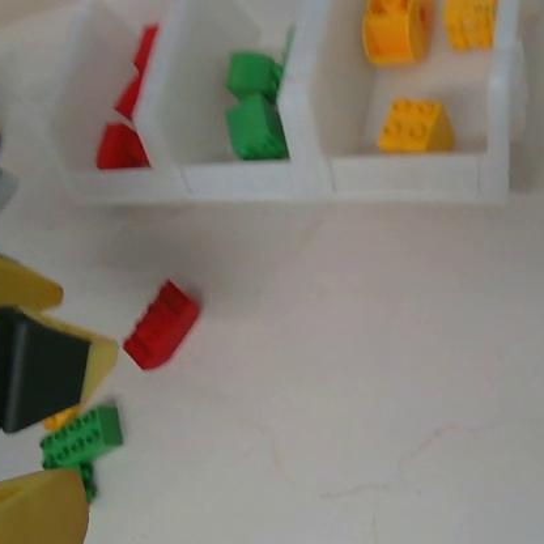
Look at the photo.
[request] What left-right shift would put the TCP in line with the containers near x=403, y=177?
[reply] 3.6 cm right
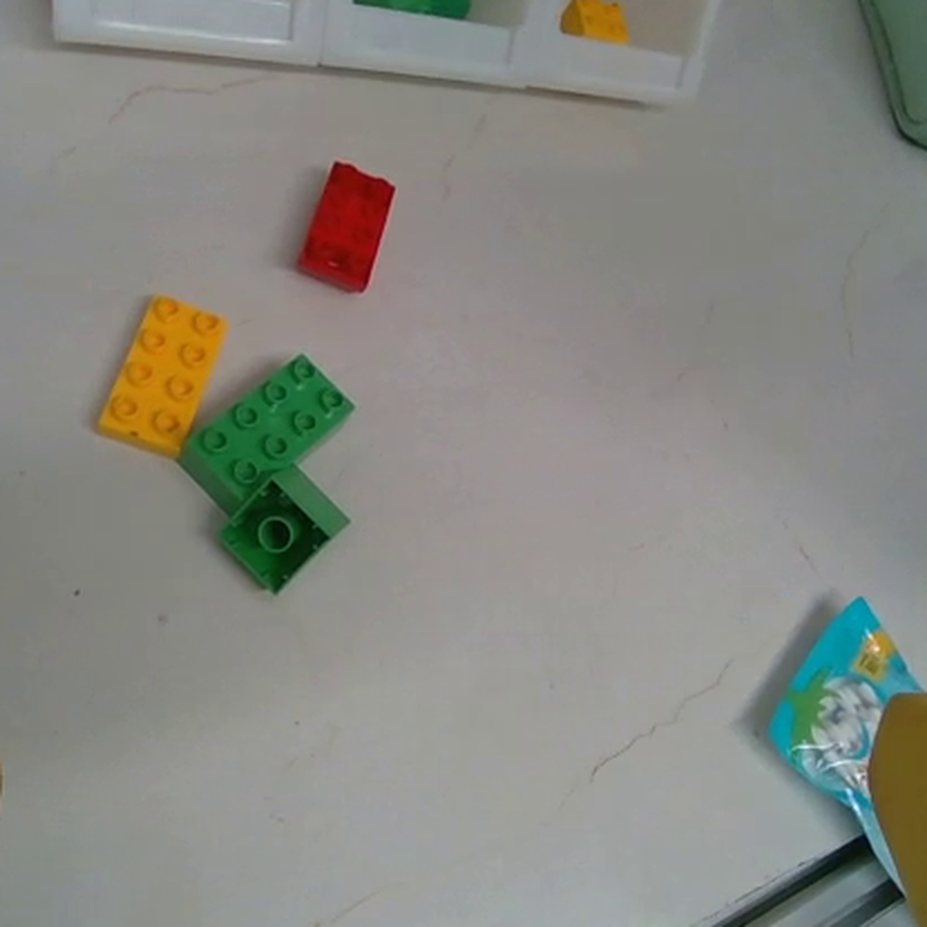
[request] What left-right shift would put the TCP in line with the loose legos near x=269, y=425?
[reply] 5.9 cm left
